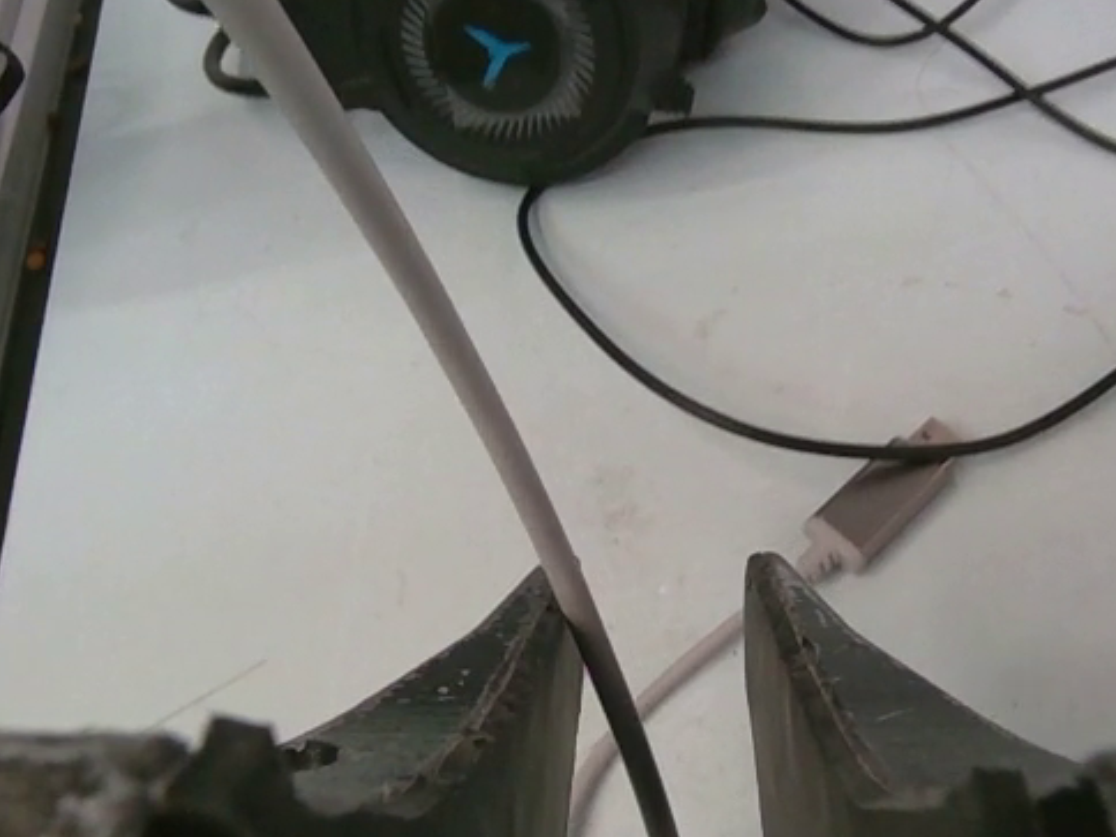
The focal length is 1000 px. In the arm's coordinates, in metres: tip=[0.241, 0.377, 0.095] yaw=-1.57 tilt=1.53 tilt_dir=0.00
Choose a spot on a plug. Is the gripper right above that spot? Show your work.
Plug: at (888, 489)
Going straight down, the gripper lands at: (696, 772)
Gap right in the picture ~ 0.051 m
Gap up in the picture ~ 0.068 m
Picture right, in the arm's axes = (cos(yaw), sin(yaw)) = (cos(-1.57), sin(-1.57)) = (0.001, -1.000)
Picture up, in the arm's axes = (-sin(yaw), cos(yaw)) = (1.000, 0.001)
Move = gap right * picture right + gap up * picture up = 0.051 * (0.001, -1.000) + 0.068 * (1.000, 0.001) = (0.068, -0.051) m
New position = tip + move = (0.241, 0.377) + (0.068, -0.051) = (0.309, 0.326) m
Length of the move = sqrt(0.068**2 + (-0.051)**2) = 0.085 m
Lined up (within 0.02 m)? 0.085 >= 0.02, so no
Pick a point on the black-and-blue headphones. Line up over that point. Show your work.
Black-and-blue headphones: at (508, 21)
Going straight down, the gripper lands at: (696, 772)
Gap right in the picture ~ -0.042 m
Gap up in the picture ~ 0.186 m
Picture right, in the arm's axes = (cos(yaw), sin(yaw)) = (cos(-1.57), sin(-1.57)) = (0.001, -1.000)
Picture up, in the arm's axes = (-sin(yaw), cos(yaw)) = (1.000, 0.001)
Move = gap right * picture right + gap up * picture up = -0.042 * (0.001, -1.000) + 0.186 * (1.000, 0.001) = (0.186, 0.042) m
New position = tip + move = (0.241, 0.377) + (0.186, 0.042) = (0.427, 0.419) m
Length of the move = sqrt(0.186**2 + 0.042**2) = 0.191 m
Already lined up (within 0.02 m)? 0.191 >= 0.02, so no
